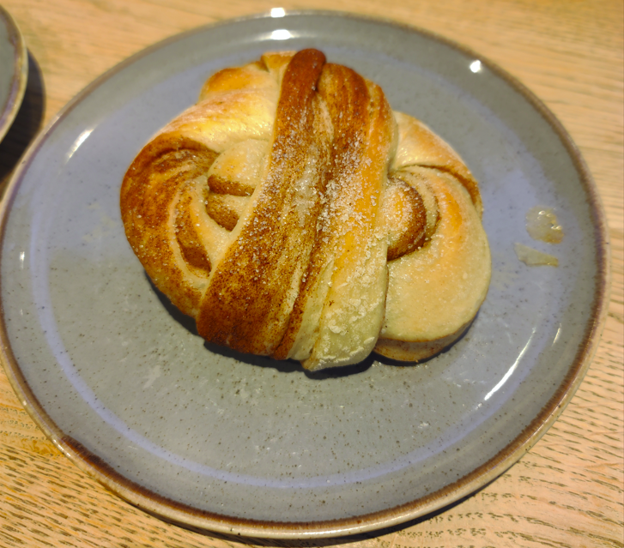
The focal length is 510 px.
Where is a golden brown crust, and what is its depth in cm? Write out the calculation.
Position in the image: (306, 217)
Edges: (139, 155), (487, 284)
Size in the image = sqrt((487 - 139)^2 + (284 - 155)^2) = 371 px
True size: about 12.0 cm
Distance = focal length * true size / size in the image = 510 * 12.0 / 371 = 16.5 cm
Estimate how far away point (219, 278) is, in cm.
15.8
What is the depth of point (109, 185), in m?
0.220
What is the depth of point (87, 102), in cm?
23.0
